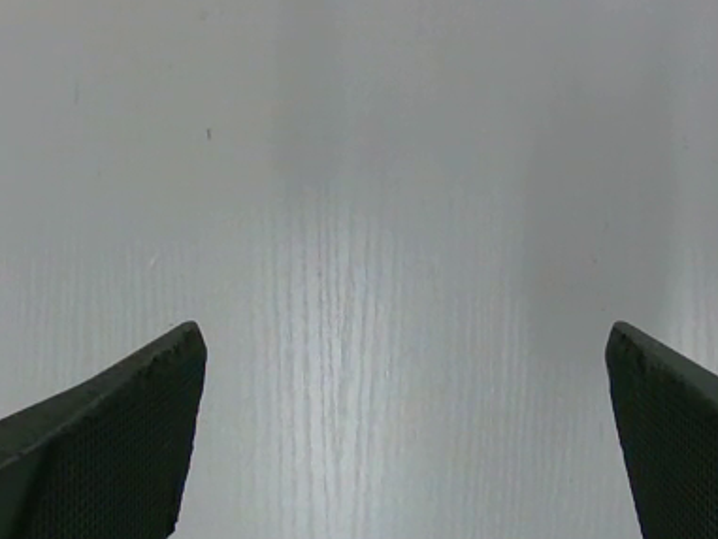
From where the picture was taken, the surface at column 677, row 374 is about 11.0 centimetres away.
Straight-line distance, the surface at column 119, row 409 to the surface at column 677, row 374: 8.3 centimetres.
The actual distance between the surface at column 426, row 123 and the surface at column 240, row 387 is close to 12.6 centimetres.
